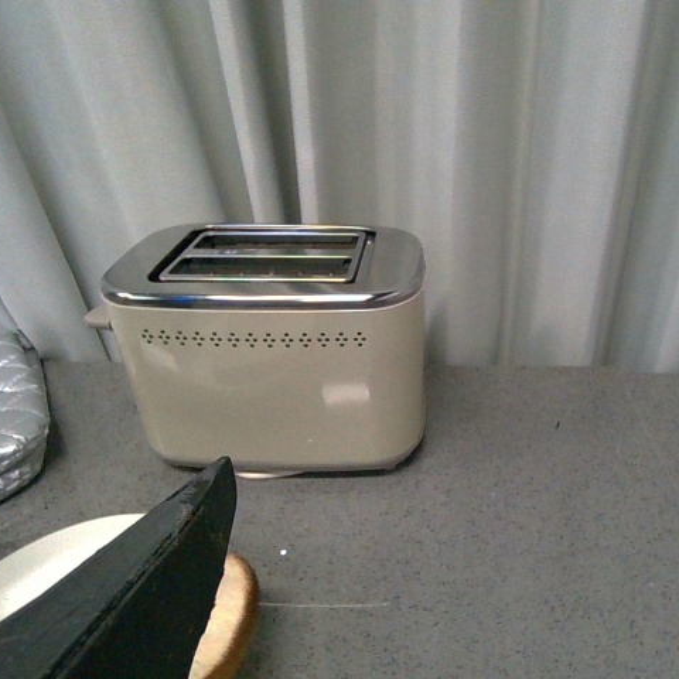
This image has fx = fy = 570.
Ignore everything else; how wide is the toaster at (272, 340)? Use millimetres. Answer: around 233 mm
